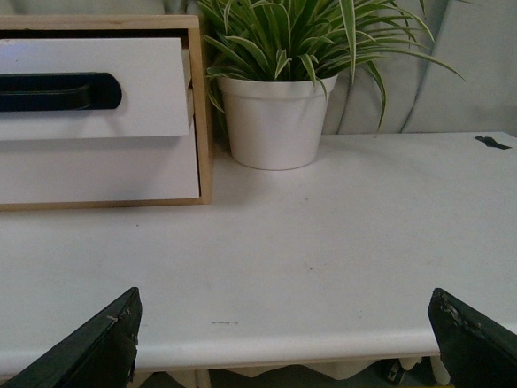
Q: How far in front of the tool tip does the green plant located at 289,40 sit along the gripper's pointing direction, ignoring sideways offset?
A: 430 millimetres along the approach axis.
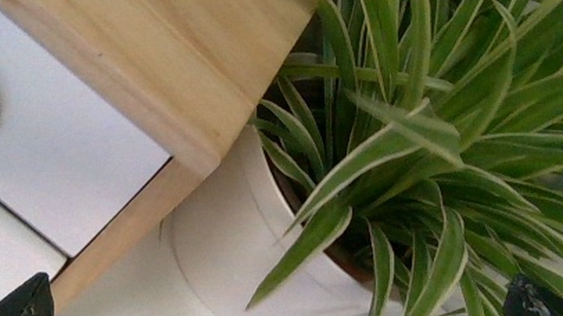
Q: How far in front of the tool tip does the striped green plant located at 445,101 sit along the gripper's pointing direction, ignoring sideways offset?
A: 164 millimetres along the approach axis.
